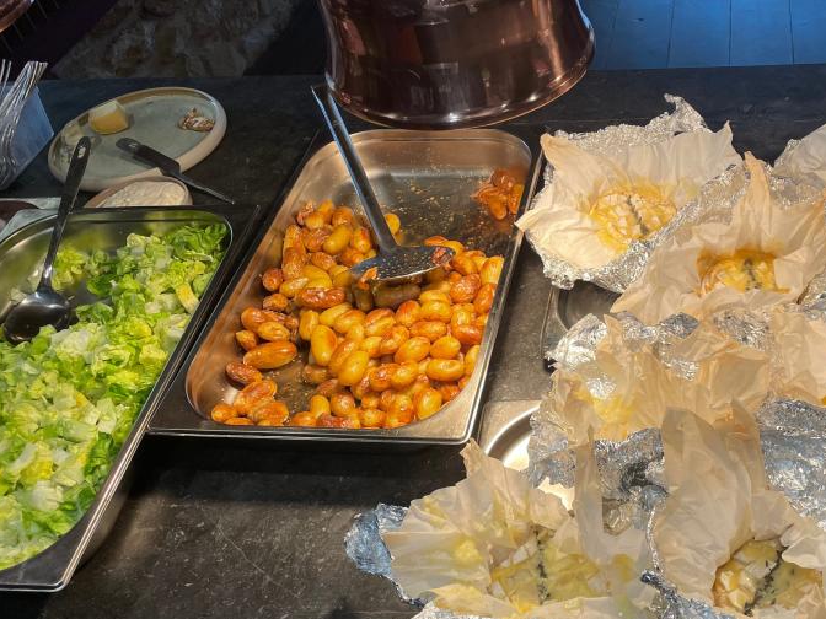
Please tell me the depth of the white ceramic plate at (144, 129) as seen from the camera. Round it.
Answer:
It's roughly 158 centimetres from the lens.
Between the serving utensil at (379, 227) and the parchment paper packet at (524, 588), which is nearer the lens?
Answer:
The parchment paper packet is nearer the lens.
